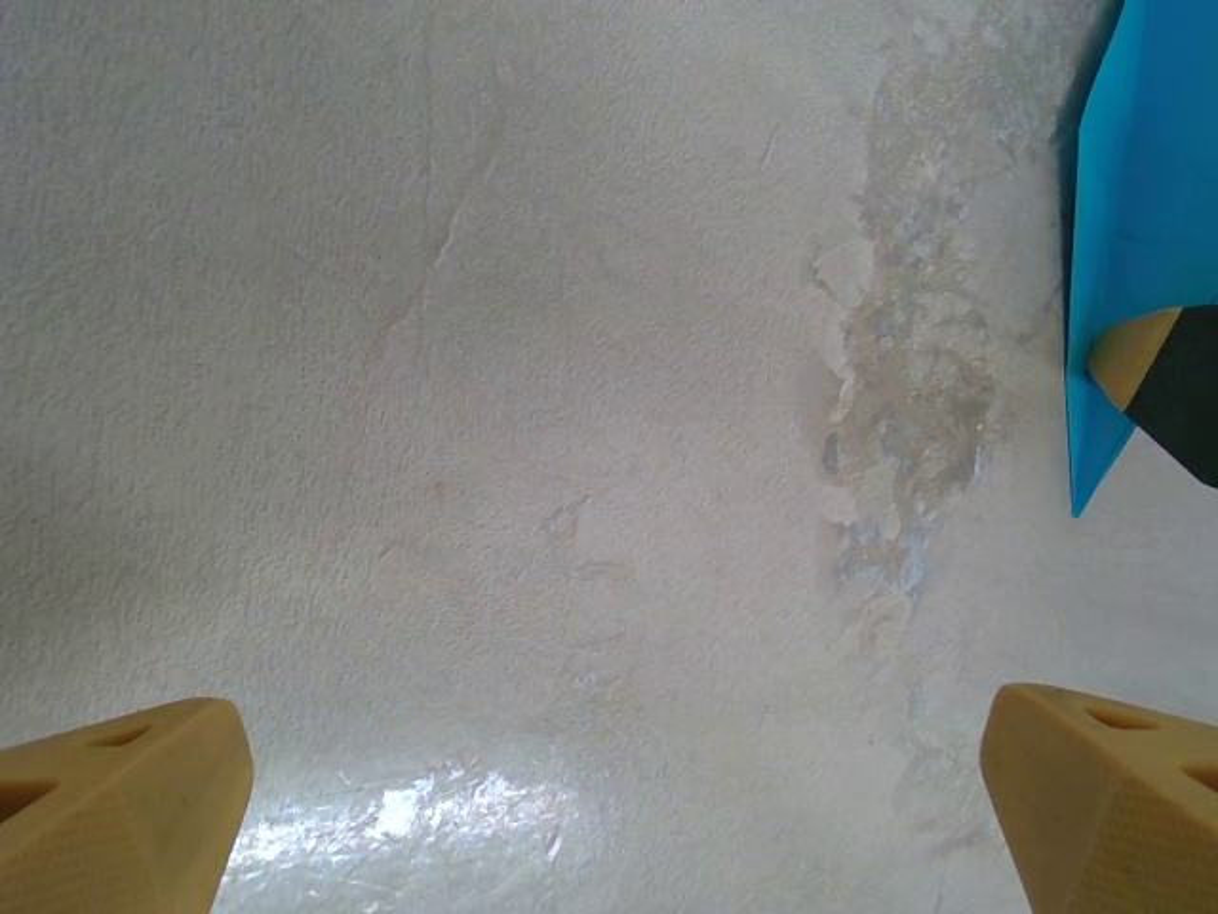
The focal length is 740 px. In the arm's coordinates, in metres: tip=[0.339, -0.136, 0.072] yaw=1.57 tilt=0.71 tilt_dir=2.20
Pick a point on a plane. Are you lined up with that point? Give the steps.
Plane: pixel (1133, 191)
Going straight down, the gripper lands at: (436, 619)
Offset right in the image ≈ 0.246 m
Offset up in the image ≈ 0.116 m
Image right, in the arm's axes = (cos(yaw), sin(yaw)) = (cos(1.57), sin(1.57)) = (0.001, 1.000)
Image up, in the arm's axes = (-sin(yaw), cos(yaw)) = (-1.000, 0.001)
Move = offset right · image right + offset up · image up = 0.246 · (0.001, 1.000) + 0.116 · (-1.000, 0.001) = (-0.116, 0.246) m
New position = tip + move = (0.339, -0.136) + (-0.116, 0.246) = (0.223, 0.110) m
Distance to move = √((-0.116)² + 0.246²) = 0.272 m
Lined up (within 0.02 m)? 0.272 ≥ 0.02, so no
